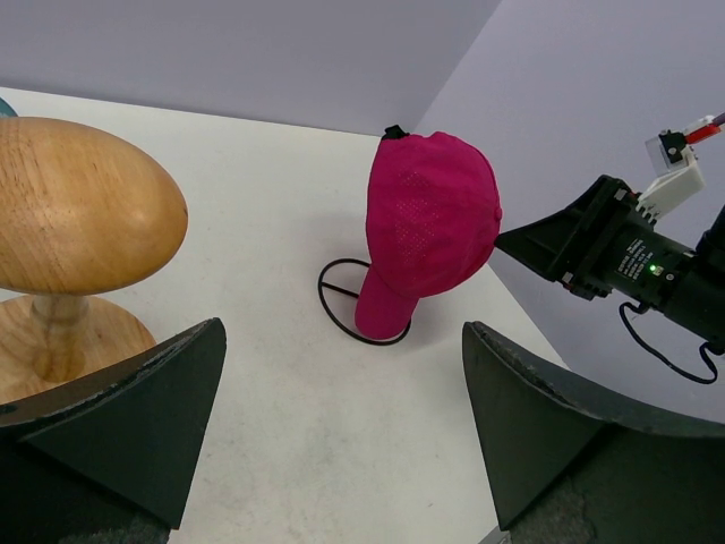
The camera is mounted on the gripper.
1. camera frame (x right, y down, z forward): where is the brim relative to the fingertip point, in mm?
[33, 25, 386]
